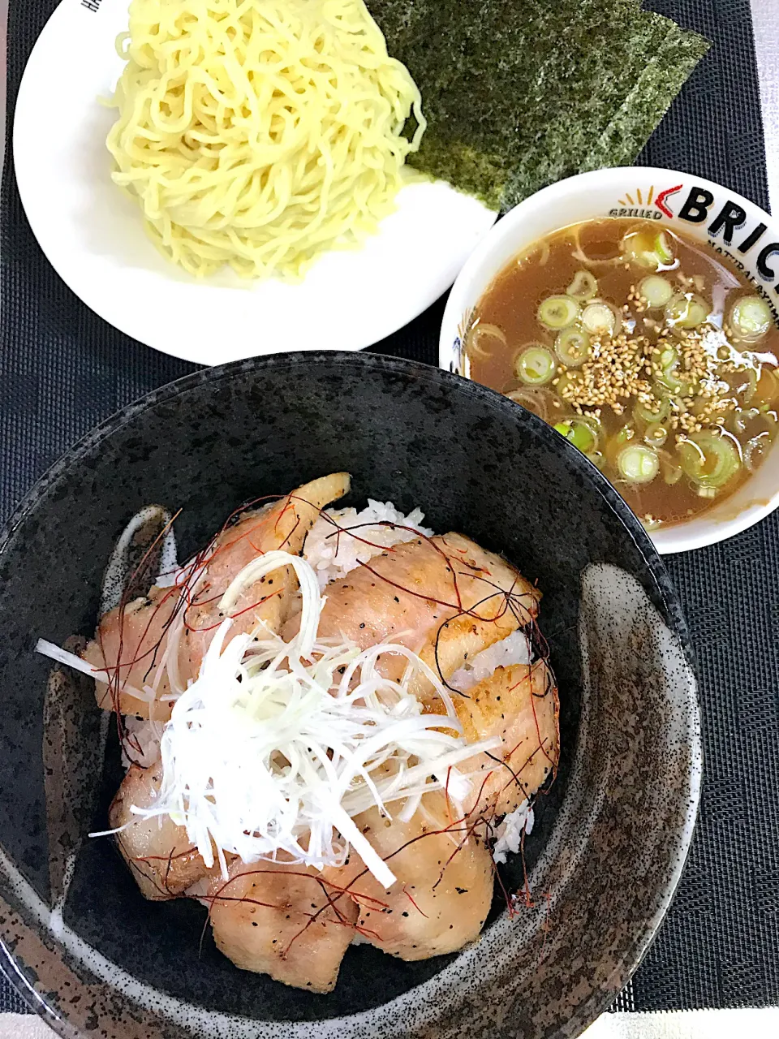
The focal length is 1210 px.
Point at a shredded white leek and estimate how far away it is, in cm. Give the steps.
Location: (300, 742)
Edge pixels: (163, 752), (497, 739)
Span in pixels = sqrt((497 - 163)^2 + (752 - 739)^2) = 334 px
Real span ≈ 10.0 cm
Depth = focal length * real span / span in pixels = 1210 * 10.0 / 334 = 36.2 cm
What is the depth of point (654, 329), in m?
0.45
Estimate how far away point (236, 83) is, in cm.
46.0
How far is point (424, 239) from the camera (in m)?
0.48
